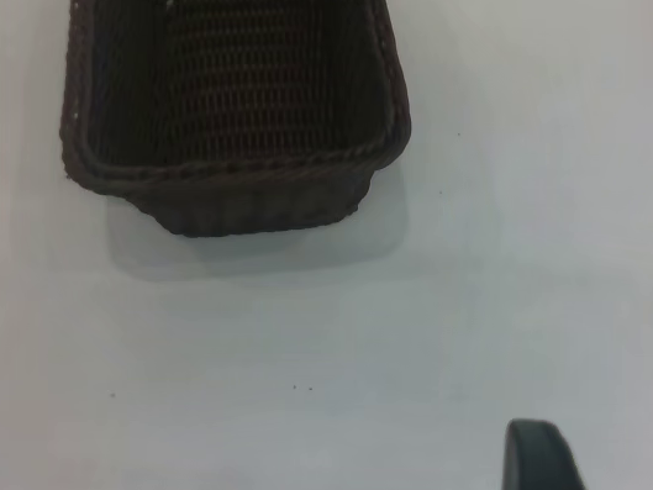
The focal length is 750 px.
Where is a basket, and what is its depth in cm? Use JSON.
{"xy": [242, 109], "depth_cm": 55.2}
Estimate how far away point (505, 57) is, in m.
0.610
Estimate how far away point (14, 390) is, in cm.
45.1
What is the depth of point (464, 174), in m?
0.547
